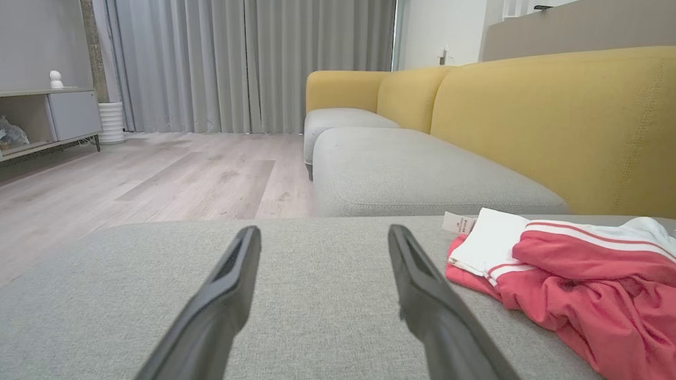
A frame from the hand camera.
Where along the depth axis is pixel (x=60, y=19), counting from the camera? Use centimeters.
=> approx. 254 cm
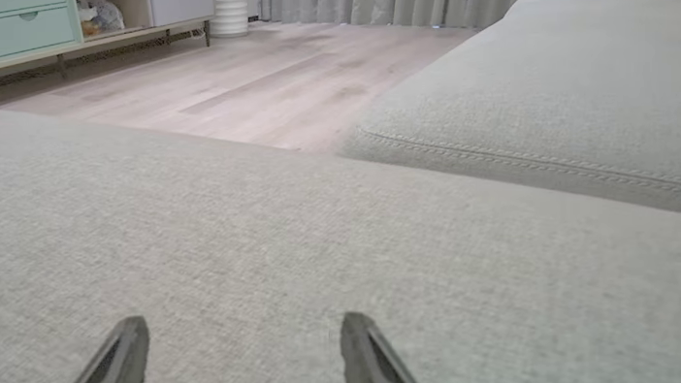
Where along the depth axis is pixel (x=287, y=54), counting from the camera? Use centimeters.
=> approx. 266 cm
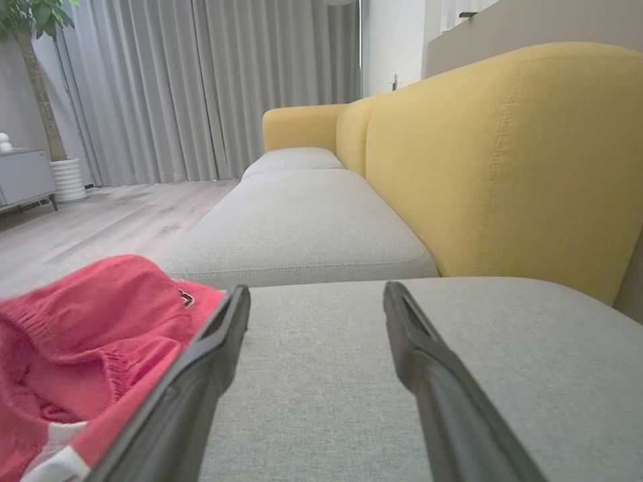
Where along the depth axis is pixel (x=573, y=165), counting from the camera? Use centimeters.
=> approx. 51 cm
